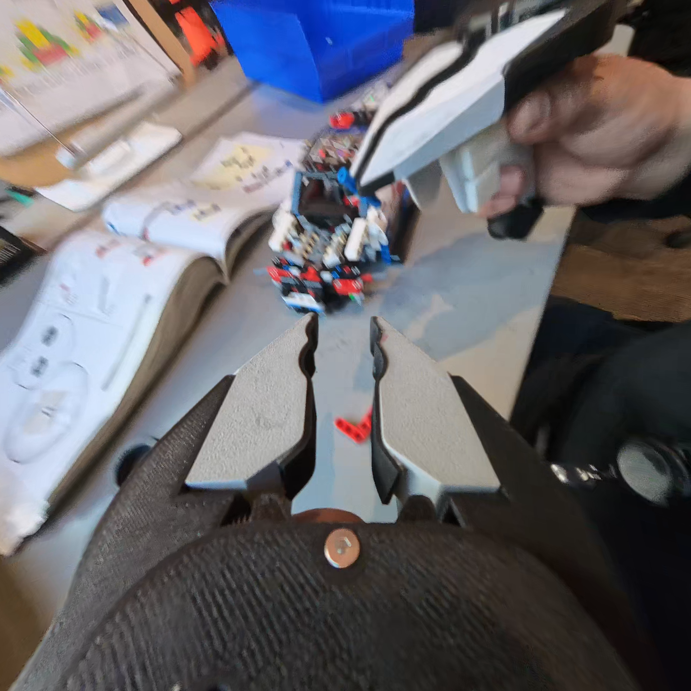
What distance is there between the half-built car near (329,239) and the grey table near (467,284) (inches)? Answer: Estimated: 5.1 in.
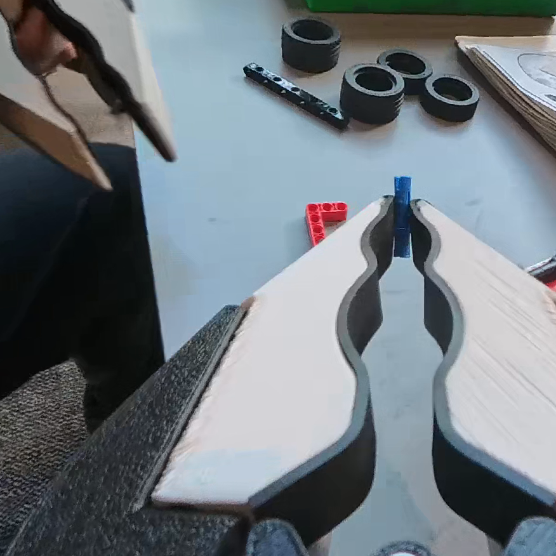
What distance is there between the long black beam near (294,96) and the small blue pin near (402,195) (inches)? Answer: Estimated: 9.3 in.
